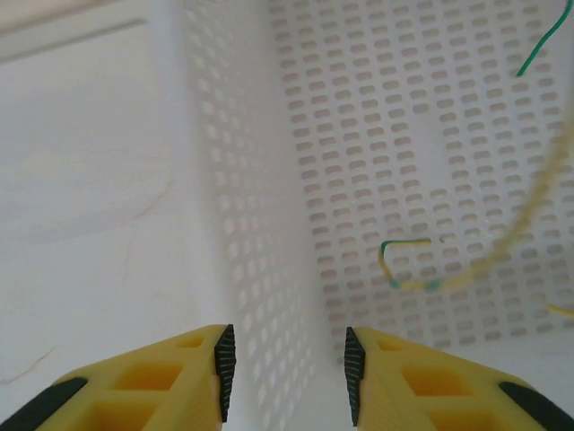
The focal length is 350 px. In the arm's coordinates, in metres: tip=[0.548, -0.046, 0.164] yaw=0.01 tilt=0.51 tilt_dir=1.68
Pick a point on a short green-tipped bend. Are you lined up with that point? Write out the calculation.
Short green-tipped bend: at (384, 260)
Going straight down, the gripper lands at: (300, 281)
Offset right in the picture ≈ 0.054 m
Offset up in the picture ≈ 0.009 m
Picture right, in the arm's axes = (cos(yaw), sin(yaw)) = (cos(0.01), sin(0.01)) = (1.000, 0.010)
Picture up, in the arm's axes = (-sin(yaw), cos(yaw)) = (-0.010, 1.000)
Move = offset right × picture right + offset up × picture up = 0.054 × (1.000, 0.010) + 0.009 × (-0.010, 1.000) = (0.054, 0.010) m
Target = tip + move = (0.548, -0.046) + (0.054, 0.010) = (0.602, -0.036) m
Length of the move = √(0.054² + 0.010²) = 0.055 m
Lined up (within 0.02 m)? 0.055 ≥ 0.02, so no
